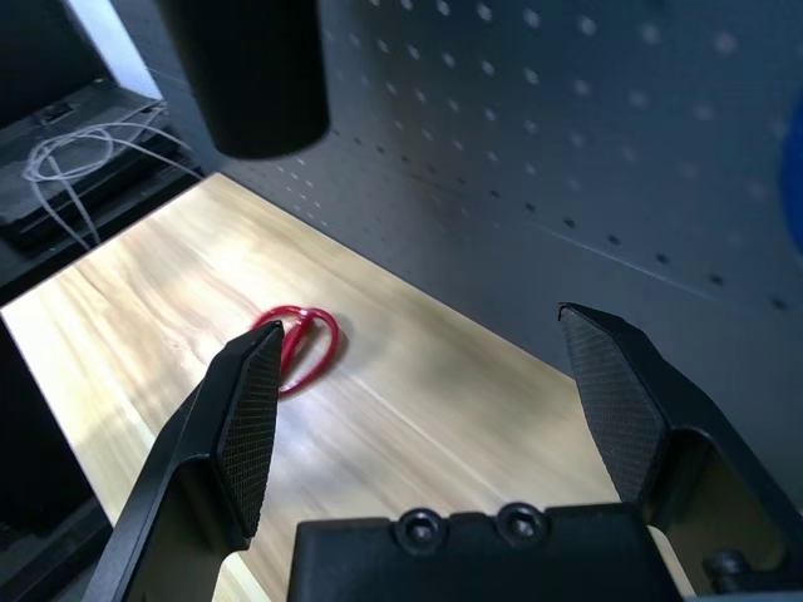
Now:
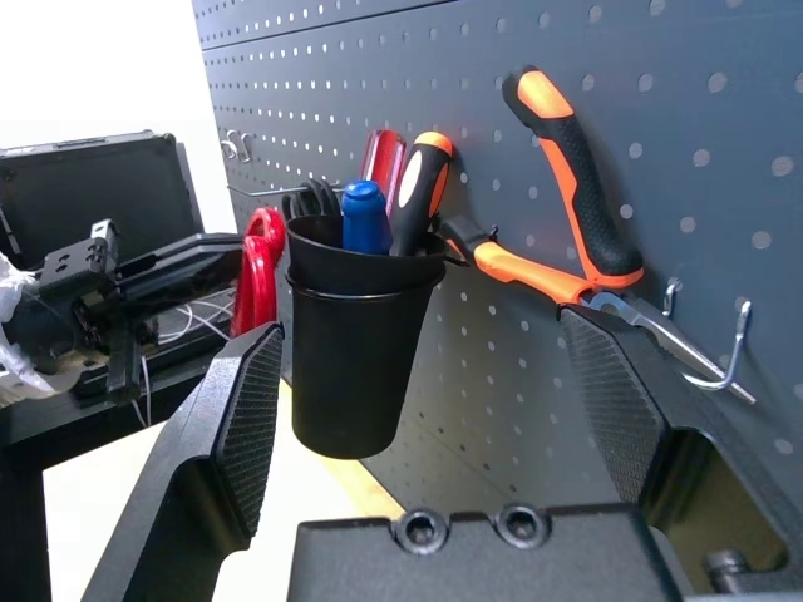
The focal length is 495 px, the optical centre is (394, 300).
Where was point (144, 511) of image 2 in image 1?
on the gripper
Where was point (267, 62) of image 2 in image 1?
out of view
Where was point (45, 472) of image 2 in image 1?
[6, 313]
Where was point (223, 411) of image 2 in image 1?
on the gripper
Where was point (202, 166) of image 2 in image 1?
out of view
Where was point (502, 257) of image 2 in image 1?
out of view
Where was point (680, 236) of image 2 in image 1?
out of view
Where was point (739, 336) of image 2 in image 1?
out of view
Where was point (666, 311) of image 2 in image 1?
out of view
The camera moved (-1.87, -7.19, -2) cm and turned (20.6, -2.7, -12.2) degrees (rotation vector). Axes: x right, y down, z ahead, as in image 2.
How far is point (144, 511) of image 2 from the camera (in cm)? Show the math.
Match in image 1: it moves with the camera, so can't triangulate
Depth ≈ 7.1 cm
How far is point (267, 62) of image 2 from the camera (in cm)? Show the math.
Match in image 1: out of view, so can't triangulate
Depth ≈ 40.4 cm
